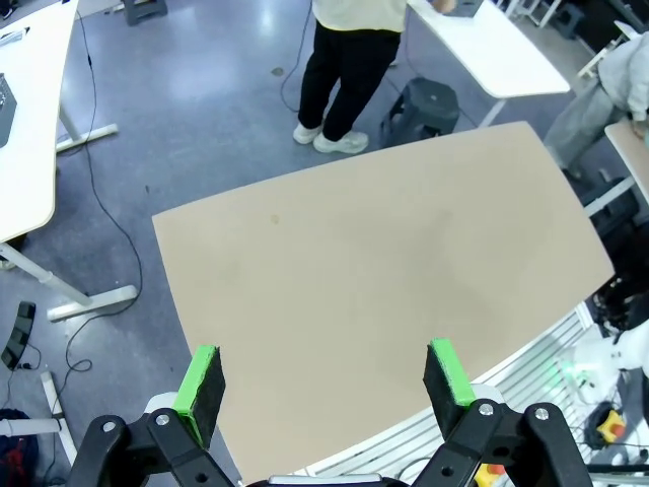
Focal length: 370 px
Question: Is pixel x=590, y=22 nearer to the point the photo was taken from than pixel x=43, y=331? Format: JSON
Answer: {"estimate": false}

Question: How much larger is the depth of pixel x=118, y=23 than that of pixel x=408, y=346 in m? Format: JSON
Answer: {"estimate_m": 1.49}

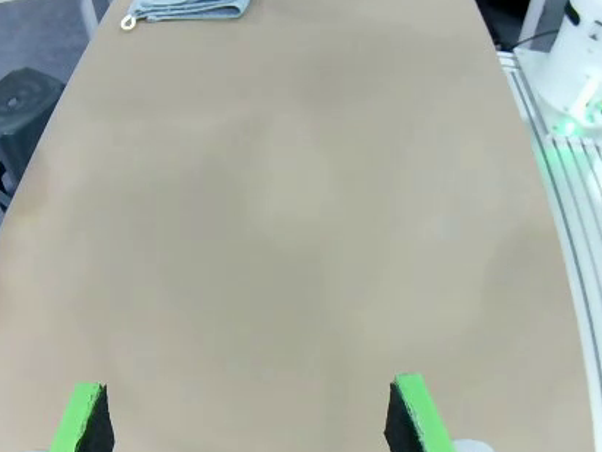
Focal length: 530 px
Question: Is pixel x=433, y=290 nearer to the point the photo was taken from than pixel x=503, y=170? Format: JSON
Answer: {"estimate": true}

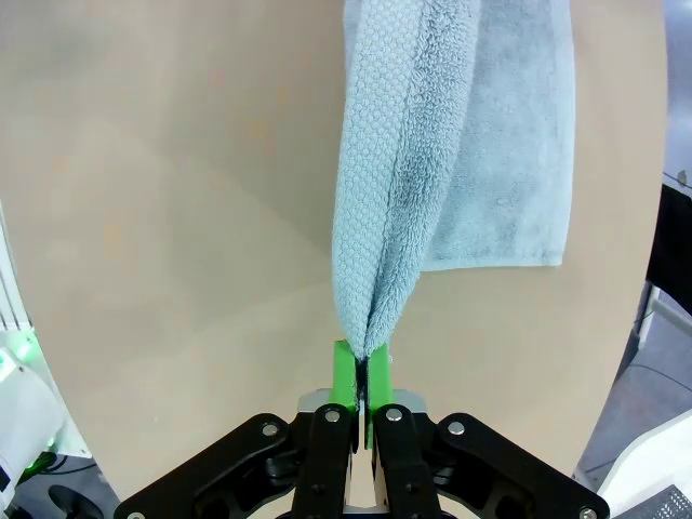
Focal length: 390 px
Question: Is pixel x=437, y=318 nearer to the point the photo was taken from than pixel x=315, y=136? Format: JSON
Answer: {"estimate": false}

